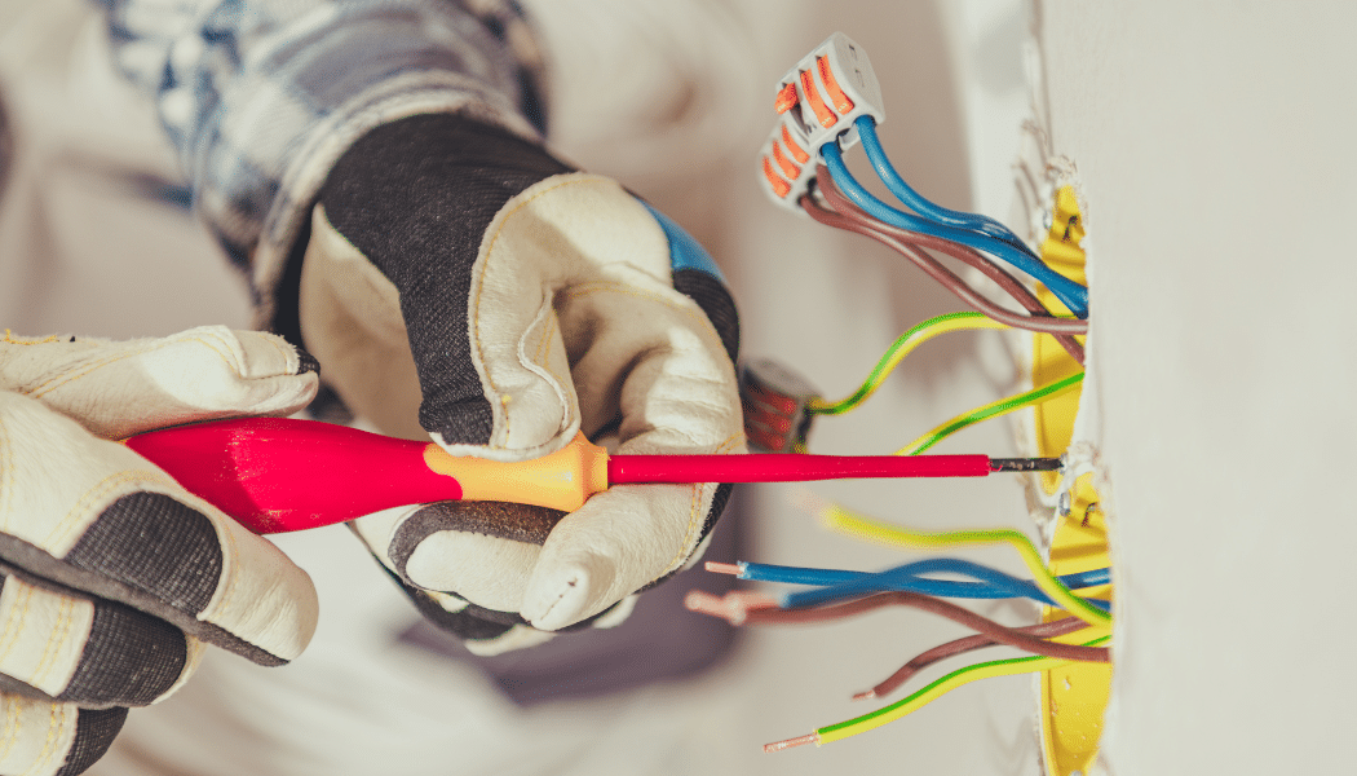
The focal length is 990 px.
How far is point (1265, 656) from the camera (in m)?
0.16
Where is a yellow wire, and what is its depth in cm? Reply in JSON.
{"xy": [944, 689], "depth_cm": 23.2}
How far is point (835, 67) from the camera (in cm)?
24.7
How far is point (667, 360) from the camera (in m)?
0.26
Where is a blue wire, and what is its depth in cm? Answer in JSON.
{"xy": [914, 582], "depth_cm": 22.5}
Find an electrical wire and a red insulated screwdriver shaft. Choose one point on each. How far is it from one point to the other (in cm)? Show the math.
Electrical wire: at (871, 603), depth ≈ 20.4 cm
Red insulated screwdriver shaft: at (424, 472), depth ≈ 22.2 cm
Difference in the image plane ≈ 10.0 cm
Depth difference = 22.2 - 20.4 = 1.8 cm
Distance = sqrt(difference in the image plane^2 + depth difference^2) = sqrt(10.0^2 + 1.8^2) = 10.2 cm
